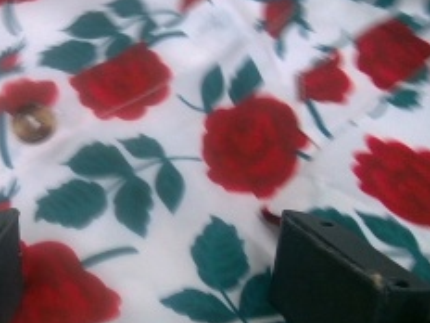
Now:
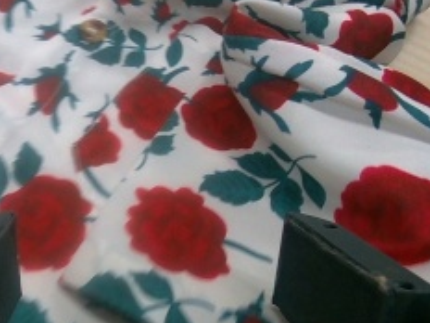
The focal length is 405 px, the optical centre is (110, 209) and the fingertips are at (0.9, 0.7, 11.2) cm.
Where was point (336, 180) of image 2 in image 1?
out of view
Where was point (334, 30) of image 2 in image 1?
out of view
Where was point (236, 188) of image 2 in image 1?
out of view
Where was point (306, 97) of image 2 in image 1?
out of view
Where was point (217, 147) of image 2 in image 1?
out of view
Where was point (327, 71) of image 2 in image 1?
out of view
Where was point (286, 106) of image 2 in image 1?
out of view
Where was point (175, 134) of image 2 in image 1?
[423, 91]
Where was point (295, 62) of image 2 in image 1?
out of view
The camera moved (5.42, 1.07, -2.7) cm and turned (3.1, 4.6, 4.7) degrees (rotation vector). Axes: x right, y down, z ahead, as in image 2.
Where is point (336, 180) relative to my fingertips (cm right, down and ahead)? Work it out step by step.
In image 1: out of view, so can't triangulate
Estimated depth: about 14.1 cm
Right of the camera = (x - centre x) * depth / focal length = (336 - 110) * 14.1 / 405 = 7.9 cm
Down from the camera = (y - centre y) * depth / focal length = (180 - 209) * 14.1 / 405 = -1.0 cm
From the fingertips = (right, down, depth) - fingertips = (7.9, -1.0, 14.1) - (0.9, 0.7, 11.2) = (7.0, -1.7, 2.9) cm
Would the fingertips close on that exact spot? no
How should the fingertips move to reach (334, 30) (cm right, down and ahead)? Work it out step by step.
In image 1: out of view, so can't triangulate
Estimated depth: about 17.2 cm
Right of the camera = (x - centre x) * depth / focal length = (334 - 110) * 17.2 / 405 = 9.5 cm
Down from the camera = (y - centre y) * depth / focal length = (30 - 209) * 17.2 / 405 = -7.6 cm
From the fingertips = (right, down, depth) - fingertips = (9.5, -7.6, 17.2) - (0.9, 0.7, 11.2) = (8.6, -8.3, 6.0) cm
Would the fingertips close on that exact spot? no
